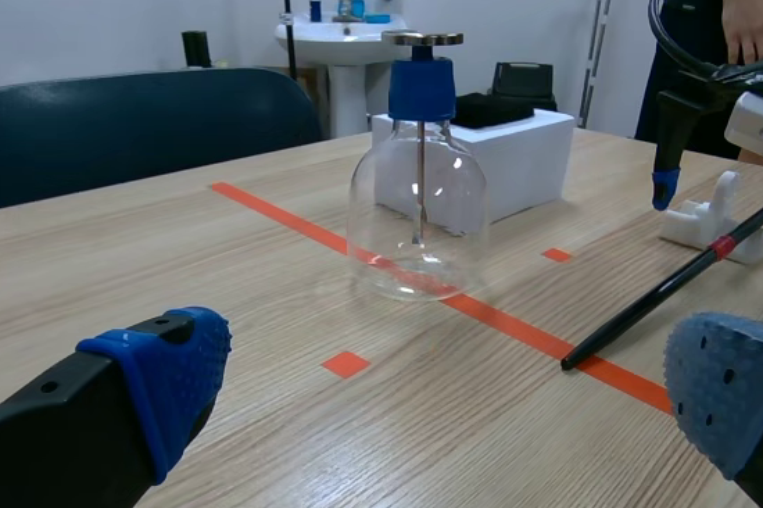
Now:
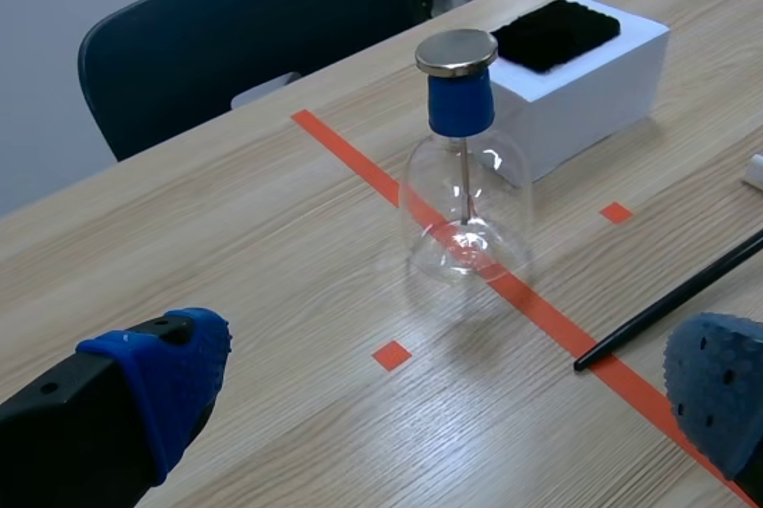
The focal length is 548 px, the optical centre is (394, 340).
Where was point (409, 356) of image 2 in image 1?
[368, 364]
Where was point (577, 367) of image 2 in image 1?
[565, 366]
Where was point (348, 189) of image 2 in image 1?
[275, 235]
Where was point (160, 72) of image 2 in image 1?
[58, 146]
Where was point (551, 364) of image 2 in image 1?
[534, 366]
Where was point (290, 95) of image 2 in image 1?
[202, 172]
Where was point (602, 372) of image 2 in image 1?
[592, 371]
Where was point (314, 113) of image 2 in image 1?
[232, 184]
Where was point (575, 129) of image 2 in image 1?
[504, 189]
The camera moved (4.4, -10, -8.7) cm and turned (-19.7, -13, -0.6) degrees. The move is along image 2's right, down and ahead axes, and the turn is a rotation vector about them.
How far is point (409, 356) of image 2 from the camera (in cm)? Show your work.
In image 1: (368, 364)
Lens distortion: small
Without the rotation = (368, 364) rotated by (19.7, 13, 0.6) degrees = (497, 169)
Disparity in y = 169 − 356 = -187 px
Pixels from centre = 169 − 340 = -171 px
Depth = (focal length × move down − pixels from centre × move ahead) / disparity = (548 × (-10) − (-171) × (-8.7)) / (-187) = (-5480 − 1487.7) / (-187) = -6967.7 / (-187) = 37.3 cm
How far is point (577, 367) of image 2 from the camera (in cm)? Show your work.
In image 1: (565, 366)
Lens distortion: small
Without the rotation = (565, 366) rotated by (19.7, 13, 0.6) degrees = (729, 167)
Disparity in y = 167 − 367 = -200 px
Pixels from centre = 167 − 340 = -173 px
Depth = (focal length × move down − pixels from centre × move ahead) / disparity = (548 × (-10) − (-173) × (-8.7)) / (-200) = (-5480 − 1505.1) / (-200) = -6985.1 / (-200) = 34.9 cm
